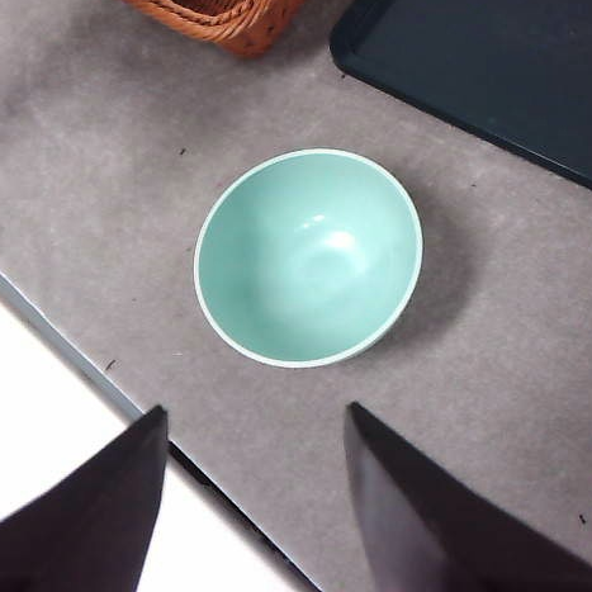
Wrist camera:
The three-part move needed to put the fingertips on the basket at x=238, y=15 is 0.9 centimeters left, 10.0 centimeters up and 28.5 centimeters forward.
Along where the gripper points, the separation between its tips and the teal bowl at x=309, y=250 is 22.6 centimeters.
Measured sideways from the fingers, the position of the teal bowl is 3.4 centimeters right.
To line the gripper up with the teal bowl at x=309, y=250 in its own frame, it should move 3.4 centimeters right and 3.3 centimeters down.
